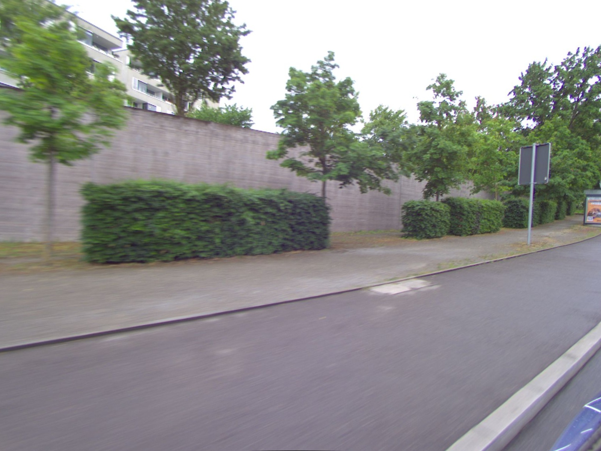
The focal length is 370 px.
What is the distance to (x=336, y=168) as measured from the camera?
436 inches

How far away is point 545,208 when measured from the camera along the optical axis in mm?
29343

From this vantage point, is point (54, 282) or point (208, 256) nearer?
point (54, 282)

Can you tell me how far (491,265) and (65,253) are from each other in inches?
429

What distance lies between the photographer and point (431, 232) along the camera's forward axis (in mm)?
16431

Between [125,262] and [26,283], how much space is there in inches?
85.9

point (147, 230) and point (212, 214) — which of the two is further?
point (212, 214)

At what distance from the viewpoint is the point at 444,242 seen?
49.9ft

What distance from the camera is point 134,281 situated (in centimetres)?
641

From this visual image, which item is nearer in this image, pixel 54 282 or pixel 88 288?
pixel 88 288

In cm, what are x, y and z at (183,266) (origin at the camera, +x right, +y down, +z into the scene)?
(-253, 86, 808)

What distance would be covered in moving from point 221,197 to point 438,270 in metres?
5.48

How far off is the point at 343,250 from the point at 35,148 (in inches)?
323

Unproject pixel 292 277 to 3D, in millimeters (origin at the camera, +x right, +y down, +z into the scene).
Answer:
(-165, 964, 7266)

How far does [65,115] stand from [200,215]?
336 cm

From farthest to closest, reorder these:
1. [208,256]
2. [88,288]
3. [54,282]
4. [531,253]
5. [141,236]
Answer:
1. [531,253]
2. [208,256]
3. [141,236]
4. [54,282]
5. [88,288]

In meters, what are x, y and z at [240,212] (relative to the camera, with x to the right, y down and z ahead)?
(-1.57, -0.32, 9.66)

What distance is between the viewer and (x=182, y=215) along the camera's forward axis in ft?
28.7

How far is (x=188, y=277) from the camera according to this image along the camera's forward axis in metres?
6.94

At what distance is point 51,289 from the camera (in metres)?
5.65

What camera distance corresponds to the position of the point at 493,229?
21.2m

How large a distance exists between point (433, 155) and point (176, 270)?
49.3 feet

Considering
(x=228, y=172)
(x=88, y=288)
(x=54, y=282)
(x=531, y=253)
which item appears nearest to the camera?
(x=88, y=288)
